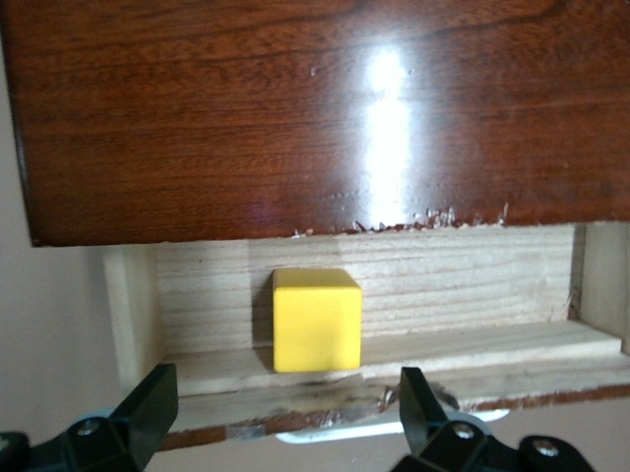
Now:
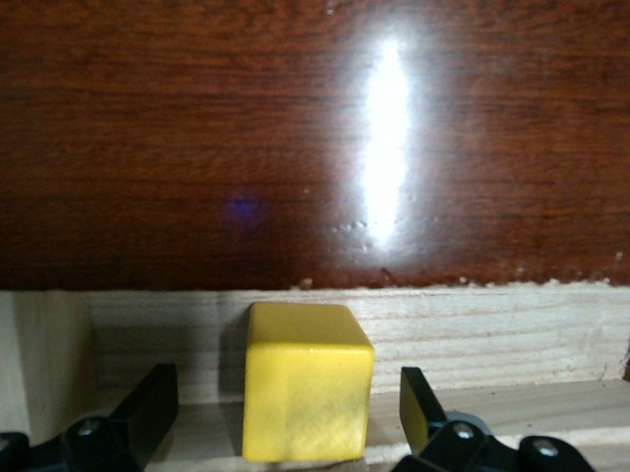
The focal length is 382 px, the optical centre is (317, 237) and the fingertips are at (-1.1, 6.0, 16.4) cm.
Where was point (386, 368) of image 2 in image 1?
[377, 316]
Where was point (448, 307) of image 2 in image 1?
[422, 267]
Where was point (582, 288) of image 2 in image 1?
[526, 247]
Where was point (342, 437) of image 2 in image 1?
[343, 352]
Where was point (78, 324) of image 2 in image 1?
[152, 288]
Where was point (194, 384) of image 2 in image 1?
[234, 334]
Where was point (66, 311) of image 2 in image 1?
[145, 276]
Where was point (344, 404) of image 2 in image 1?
[343, 328]
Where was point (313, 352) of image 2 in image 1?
[319, 291]
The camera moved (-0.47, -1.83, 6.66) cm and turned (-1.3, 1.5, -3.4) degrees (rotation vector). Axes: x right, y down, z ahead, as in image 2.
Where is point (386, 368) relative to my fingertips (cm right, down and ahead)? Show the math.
Same point in image 1: (377, 316)
Lens distortion: small
With the camera's turn undone = (377, 316) rotated by (1.3, -1.5, 3.4) degrees = (362, 310)
Shift in y = 310 - 368 = -58 px
Pixels from centre = 310 - 237 = 73 px
Depth = (focal length × move down - pixels from centre × move ahead) / shift = (382 × (-1.83) - 73 × 6.66) / (-58) = (-699.06 - 486.18) / (-58) = -1185.24 / (-58) = 20.4 cm
Right of the camera = (x - centre x) × depth / focal length = (386 - 317) × 20.4 / 382 = 3.7 cm
Down from the camera = (y - centre y) × depth / focal length = (368 - 237) × 20.4 / 382 = 7.0 cm
From the fingertips = (right, down, depth) - fingertips = (3.7, 7.0, 20.4) - (-1.1, 6.0, 16.4) = (4.8, 1.0, 4.0) cm
Would closing now pinch that exact spot? no
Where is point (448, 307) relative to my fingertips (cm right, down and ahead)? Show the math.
Same point in image 1: (422, 267)
Lens distortion: small
With the camera's turn undone = (422, 267) rotated by (1.3, -1.5, 3.4) degrees = (409, 264)
Shift in y = 264 - 307 = -43 px
Pixels from centre = 264 - 237 = 27 px
Depth = (focal length × move down - pixels from centre × move ahead) / shift = (382 × (-1.83) - 27 × 6.66) / (-43) = (-699.06 - 179.82) / (-43) = -878.88 / (-43) = 20.4 cm
Right of the camera = (x - centre x) × depth / focal length = (448 - 317) × 20.4 / 382 = 7.0 cm
Down from the camera = (y - centre y) × depth / focal length = (307 - 237) × 20.4 / 382 = 3.7 cm
From the fingertips = (right, down, depth) - fingertips = (7.0, 3.7, 20.4) - (-1.1, 6.0, 16.4) = (8.1, -2.3, 4.0) cm
Would closing now pinch that exact spot? no
